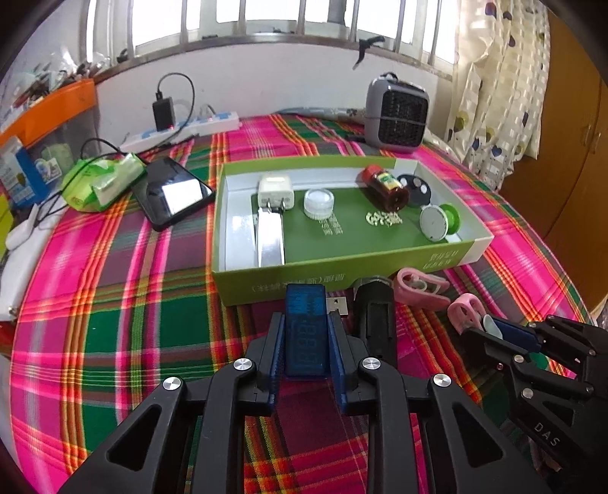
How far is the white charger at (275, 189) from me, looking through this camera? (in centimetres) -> roughly 20.3 cm
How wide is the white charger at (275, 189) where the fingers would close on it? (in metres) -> roughly 0.032 m
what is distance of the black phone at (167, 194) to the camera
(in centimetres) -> roughly 22.2 cm
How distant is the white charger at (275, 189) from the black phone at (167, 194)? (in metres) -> roughly 0.127 m
